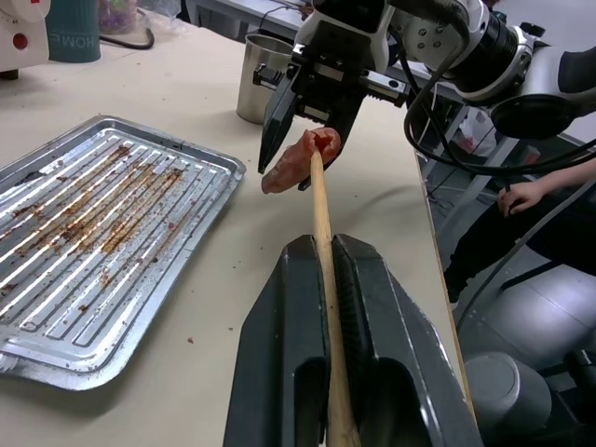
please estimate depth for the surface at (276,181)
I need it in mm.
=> About 219 millimeters.
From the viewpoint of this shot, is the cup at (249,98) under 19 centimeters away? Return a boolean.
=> False
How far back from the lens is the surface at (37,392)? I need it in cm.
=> About 15.1 centimeters.
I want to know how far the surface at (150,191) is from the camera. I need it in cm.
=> About 27.6 centimeters.
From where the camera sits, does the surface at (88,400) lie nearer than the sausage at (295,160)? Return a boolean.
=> True
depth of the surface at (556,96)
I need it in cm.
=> About 28.4 centimeters.
